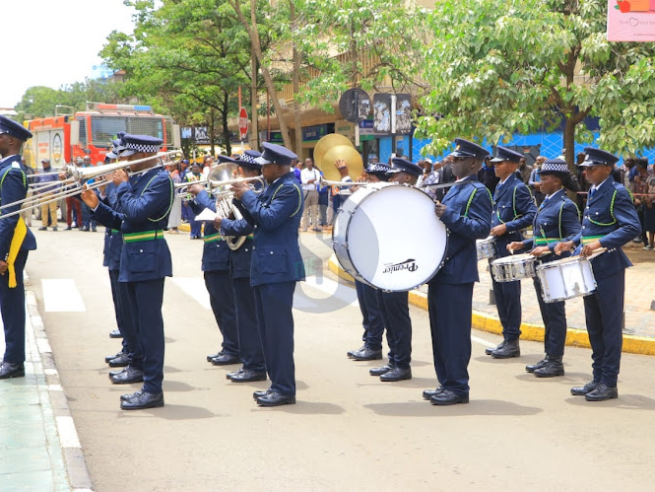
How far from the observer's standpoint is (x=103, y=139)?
28611 millimetres

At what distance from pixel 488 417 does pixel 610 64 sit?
41.8 feet

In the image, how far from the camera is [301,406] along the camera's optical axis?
7243 millimetres

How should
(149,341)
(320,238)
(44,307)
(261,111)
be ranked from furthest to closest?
(261,111)
(320,238)
(44,307)
(149,341)

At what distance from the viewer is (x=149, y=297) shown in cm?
717

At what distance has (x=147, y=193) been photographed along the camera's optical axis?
22.9ft

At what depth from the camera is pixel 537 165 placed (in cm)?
1837

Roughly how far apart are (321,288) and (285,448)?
8.87 m

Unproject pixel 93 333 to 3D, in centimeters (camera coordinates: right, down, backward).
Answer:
(-271, 101, -1071)

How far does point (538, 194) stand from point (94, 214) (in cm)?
1352

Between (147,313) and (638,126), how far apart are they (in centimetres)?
1175

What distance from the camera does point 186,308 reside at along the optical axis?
1256 centimetres

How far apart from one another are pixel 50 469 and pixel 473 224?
11.5ft

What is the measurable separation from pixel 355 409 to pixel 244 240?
1938mm

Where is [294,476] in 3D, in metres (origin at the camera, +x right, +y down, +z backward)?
(-0.20, 1.36, -5.47)

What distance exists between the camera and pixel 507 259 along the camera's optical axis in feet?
25.9

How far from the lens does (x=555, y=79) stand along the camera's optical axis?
1828 cm

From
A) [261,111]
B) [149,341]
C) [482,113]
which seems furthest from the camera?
[261,111]

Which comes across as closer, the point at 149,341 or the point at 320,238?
the point at 149,341

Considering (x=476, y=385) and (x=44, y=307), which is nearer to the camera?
(x=476, y=385)

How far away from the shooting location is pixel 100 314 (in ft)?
39.7

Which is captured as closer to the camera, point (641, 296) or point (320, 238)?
point (641, 296)

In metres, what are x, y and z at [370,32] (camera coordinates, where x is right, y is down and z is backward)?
(1.14, -5.62, -24.37)
